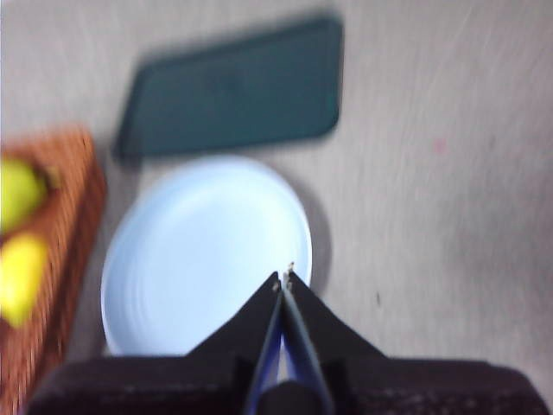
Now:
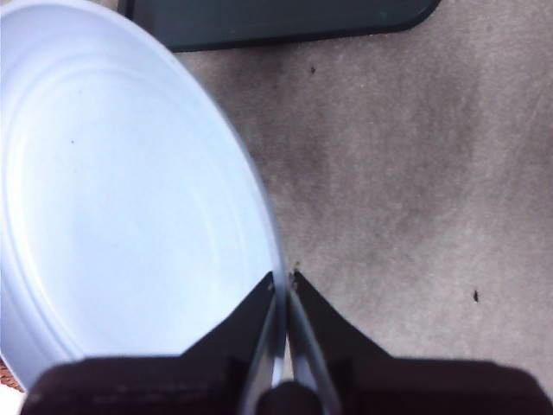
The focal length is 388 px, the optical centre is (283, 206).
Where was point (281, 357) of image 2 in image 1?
moved
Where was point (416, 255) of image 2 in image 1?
[335, 277]
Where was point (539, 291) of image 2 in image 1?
[416, 289]
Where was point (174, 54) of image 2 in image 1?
[155, 158]
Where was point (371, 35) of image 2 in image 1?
[296, 141]
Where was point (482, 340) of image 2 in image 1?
[385, 331]
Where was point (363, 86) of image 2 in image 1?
[292, 171]
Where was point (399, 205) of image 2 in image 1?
[321, 244]
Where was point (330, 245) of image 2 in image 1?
hidden
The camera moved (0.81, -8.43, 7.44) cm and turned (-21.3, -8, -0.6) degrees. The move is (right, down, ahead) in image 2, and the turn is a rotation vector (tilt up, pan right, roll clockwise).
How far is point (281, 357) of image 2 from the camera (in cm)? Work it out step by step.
Same point in image 1: it moved, so can't triangulate
Depth: about 12.1 cm
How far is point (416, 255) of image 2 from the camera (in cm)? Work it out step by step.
Same point in image 1: (335, 277)
Lens distortion: small
Without the rotation = (335, 277) rotated by (21.3, 8, 0.6) degrees = (392, 132)
Shift in y = 132 - 255 = -123 px
Pixels from centre = 132 - 206 = -74 px
Depth = (focal length * move down - pixels from centre * move ahead) / shift = (388 * (-8.43) - (-74) * 7.44) / (-123) = (-3270.84 - (-550.56)) / (-123) = -2720.28 / (-123) = 22.1 cm
